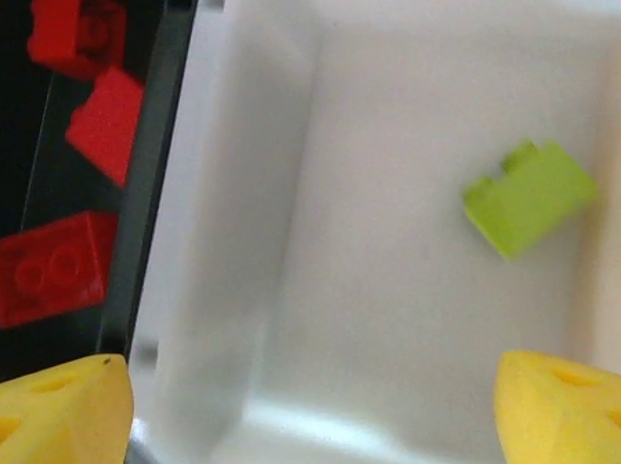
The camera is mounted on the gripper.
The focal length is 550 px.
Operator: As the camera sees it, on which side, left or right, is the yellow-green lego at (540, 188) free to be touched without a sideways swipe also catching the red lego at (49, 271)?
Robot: Right
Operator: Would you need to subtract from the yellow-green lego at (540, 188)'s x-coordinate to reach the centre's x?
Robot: Yes
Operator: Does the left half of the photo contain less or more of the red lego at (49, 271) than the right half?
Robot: More
